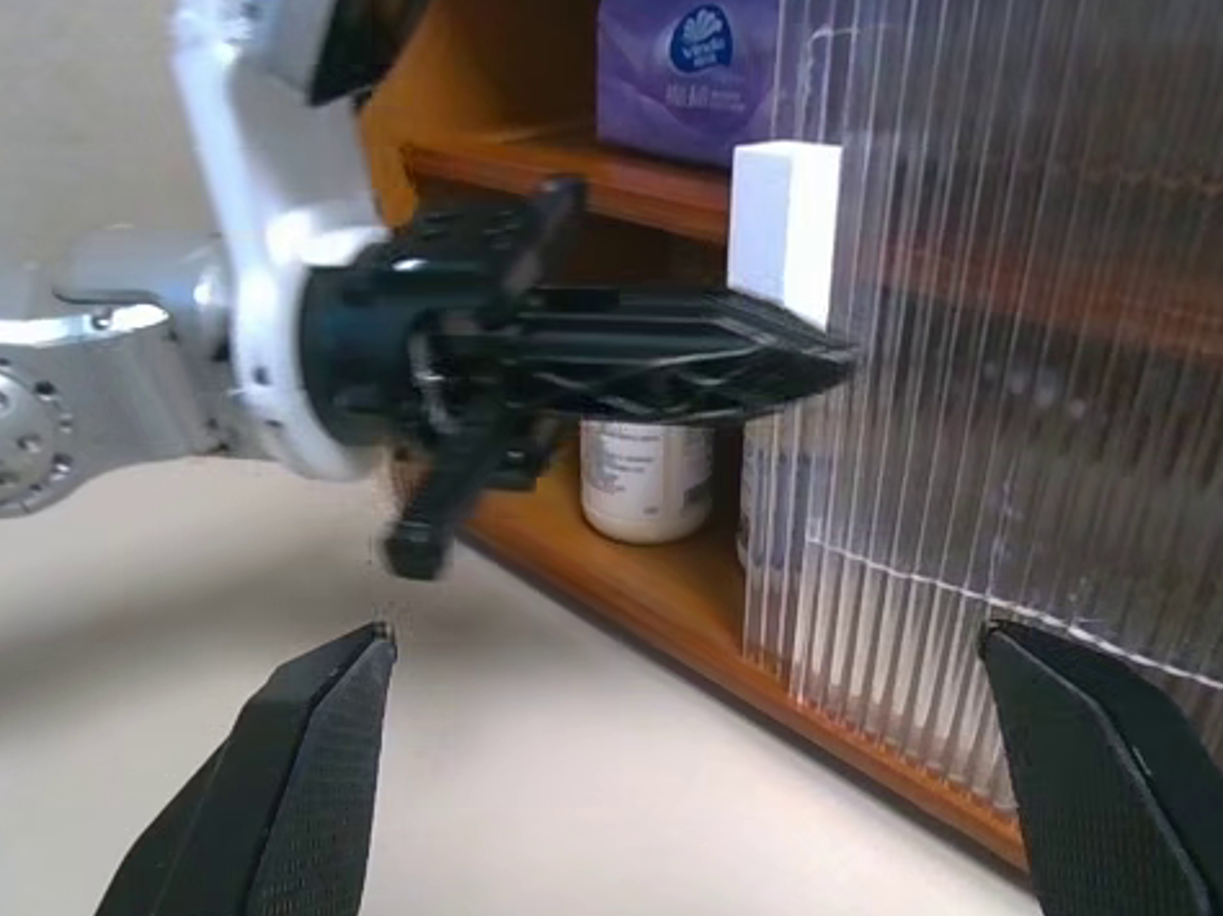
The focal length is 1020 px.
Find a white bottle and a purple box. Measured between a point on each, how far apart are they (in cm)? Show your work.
White bottle: pixel (646, 473), depth ≈ 39.8 cm
Purple box: pixel (685, 52), depth ≈ 31.8 cm
Offset in the image plane ≈ 12.3 cm
Depth offset = 39.8 - 31.8 = 8.0 cm
Distance = sqrt(offset in the image plane^2 + depth offset^2) = sqrt(12.3^2 + 8.0^2) = 14.7 cm
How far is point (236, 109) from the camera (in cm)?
19.8
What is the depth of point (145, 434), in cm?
24.7
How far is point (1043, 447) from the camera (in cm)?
23.7
